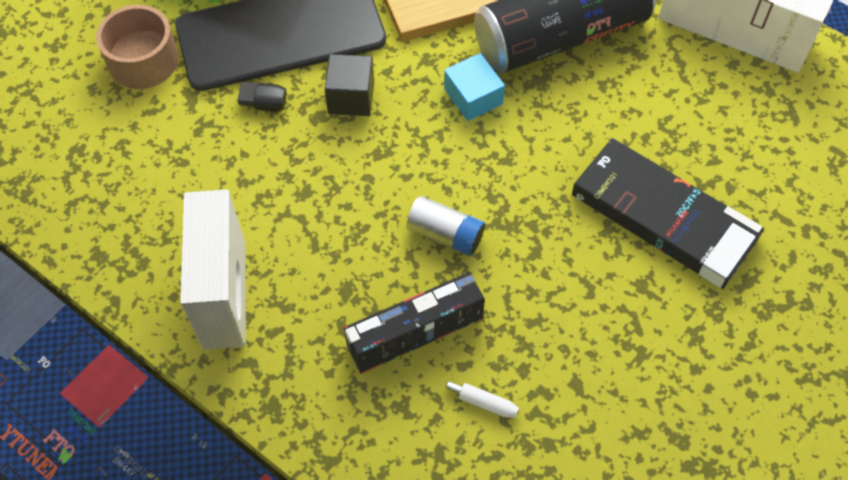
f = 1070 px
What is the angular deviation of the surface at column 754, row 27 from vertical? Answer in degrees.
0

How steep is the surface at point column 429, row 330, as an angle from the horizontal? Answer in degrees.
90

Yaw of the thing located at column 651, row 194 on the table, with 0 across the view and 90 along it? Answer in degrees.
38

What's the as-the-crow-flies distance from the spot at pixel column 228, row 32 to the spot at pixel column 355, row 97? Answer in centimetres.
12.9

